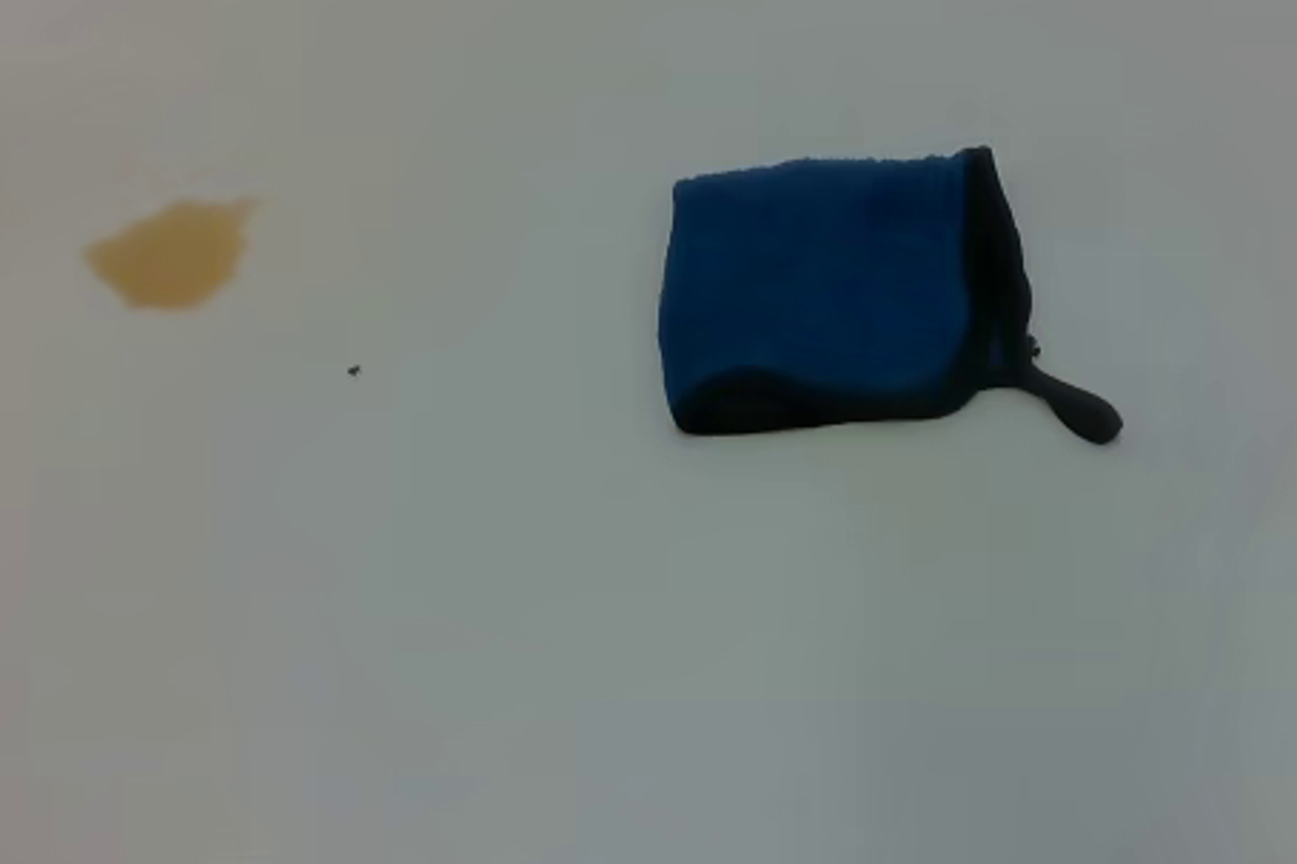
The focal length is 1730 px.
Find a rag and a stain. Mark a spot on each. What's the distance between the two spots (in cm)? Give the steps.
Rag: pixel (830, 295), depth ≈ 59.2 cm
Stain: pixel (175, 249), depth ≈ 63.5 cm
Difference across the image ≈ 23.8 cm
Depth difference = 63.5 - 59.2 = 4.3 cm
Total distance = sqrt(difference across the image^2 + depth difference^2) = sqrt(23.8^2 + 4.3^2) = 24.2 cm
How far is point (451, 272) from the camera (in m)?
0.623
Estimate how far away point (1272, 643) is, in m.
0.530
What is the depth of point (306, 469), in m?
0.582
